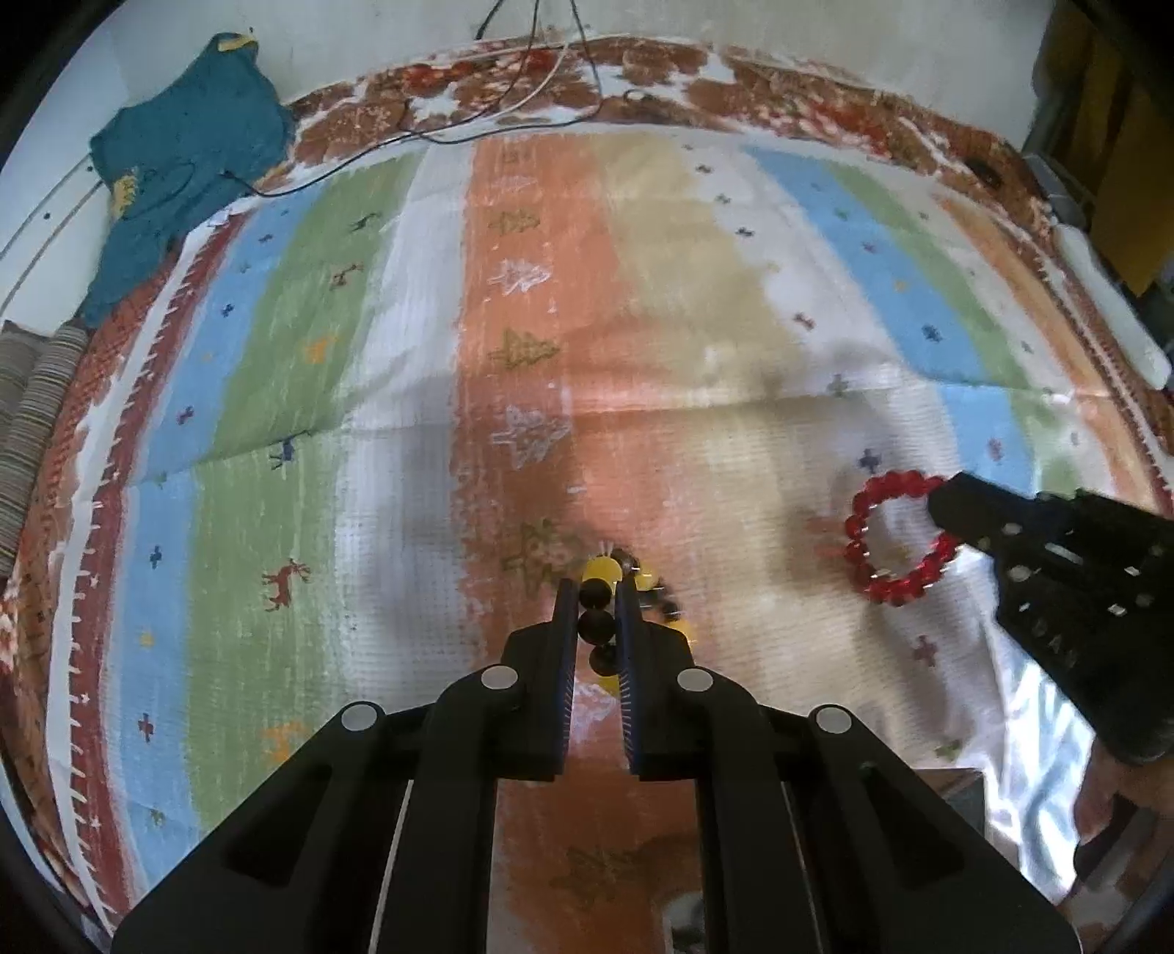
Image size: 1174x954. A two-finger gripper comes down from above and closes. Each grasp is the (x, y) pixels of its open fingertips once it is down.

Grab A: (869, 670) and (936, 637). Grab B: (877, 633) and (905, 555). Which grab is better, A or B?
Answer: B

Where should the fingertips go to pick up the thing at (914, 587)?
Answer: [[863, 575], [917, 603]]

